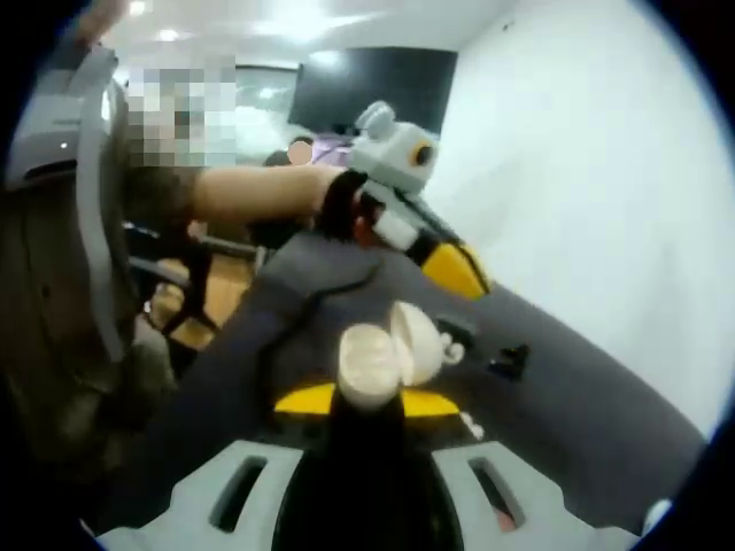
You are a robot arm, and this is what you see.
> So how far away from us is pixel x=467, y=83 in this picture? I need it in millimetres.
1107 millimetres
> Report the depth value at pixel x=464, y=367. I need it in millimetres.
189 millimetres
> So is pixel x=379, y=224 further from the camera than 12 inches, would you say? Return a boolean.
false
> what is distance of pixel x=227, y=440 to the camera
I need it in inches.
2.9 inches
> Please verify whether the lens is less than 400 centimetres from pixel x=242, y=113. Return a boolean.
true
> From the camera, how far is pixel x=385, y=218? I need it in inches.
7.5 inches
